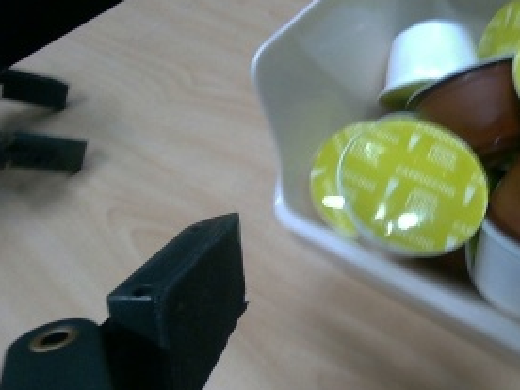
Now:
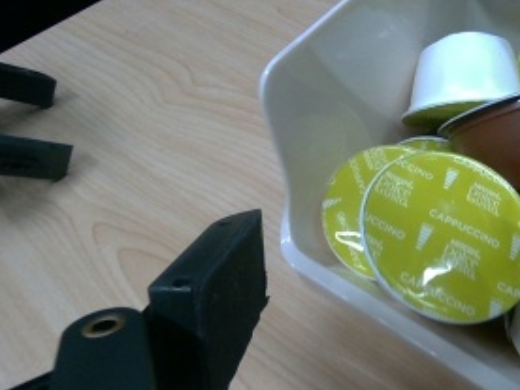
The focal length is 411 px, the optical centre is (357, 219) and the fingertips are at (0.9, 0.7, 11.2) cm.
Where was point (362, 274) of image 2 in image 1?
[345, 232]
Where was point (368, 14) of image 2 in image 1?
[346, 10]
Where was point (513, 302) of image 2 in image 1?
[466, 237]
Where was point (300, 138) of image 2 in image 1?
[290, 119]
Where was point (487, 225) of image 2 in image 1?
[444, 177]
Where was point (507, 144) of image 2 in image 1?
[461, 111]
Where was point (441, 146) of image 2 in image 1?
[409, 118]
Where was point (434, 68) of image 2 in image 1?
[402, 53]
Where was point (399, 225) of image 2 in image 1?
[370, 180]
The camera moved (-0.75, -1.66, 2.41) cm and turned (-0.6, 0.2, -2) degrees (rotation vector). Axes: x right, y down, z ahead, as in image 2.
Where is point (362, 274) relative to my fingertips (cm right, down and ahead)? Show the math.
In image 1: (345, 232)
Lens distortion: small
With the camera's turn undone = (345, 232) rotated by (0.6, -0.2, 2) degrees = (343, 227)
Disparity in y = 227 − 274 = -47 px
Pixels from centre = 227 − 219 = 8 px
Depth = (focal length × move down − pixels from centre × move ahead) / disparity = (411 × (-1.66) − 8 × 2.41) / (-47) = (-682.26 − 19.28) / (-47) = -701.54 / (-47) = 14.9 cm
Right of the camera = (x − centre x) × depth / focal length = (362 − 357) × 14.9 / 411 = 0.2 cm
Down from the camera = (y − centre y) × depth / focal length = (274 − 219) × 14.9 / 411 = 2.0 cm
From the fingertips = (right, down, depth) − fingertips = (0.2, 2.0, 14.9) − (0.9, 0.7, 11.2) = (-0.7, 1.3, 3.7) cm
If I closed now, would that point be between the fingertips? no
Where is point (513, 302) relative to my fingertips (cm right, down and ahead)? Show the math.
In image 1: (466, 237)
Lens distortion: small
With the camera's turn undone = (466, 237) rotated by (0.6, -0.2, 2) degrees = (464, 236)
Disparity in y = 236 − 302 = -66 px
Pixels from centre = 236 − 219 = 17 px
Depth = (focal length × move down − pixels from centre × move ahead) / disparity = (411 × (-1.66) − 17 × 2.41) / (-66) = (-682.26 − 40.97) / (-66) = -723.23 / (-66) = 11.0 cm
Right of the camera = (x − centre x) × depth / focal length = (513 − 357) × 11.0 / 411 = 4.2 cm
Down from the camera = (y − centre y) × depth / focal length = (302 − 219) × 11.0 / 411 = 2.2 cm
From the fingertips = (right, down, depth) − fingertips = (4.2, 2.2, 11.0) − (0.9, 0.7, 11.2) = (3.3, 1.5, -0.2) cm
If I closed now, would that point be between the fingertips? maybe
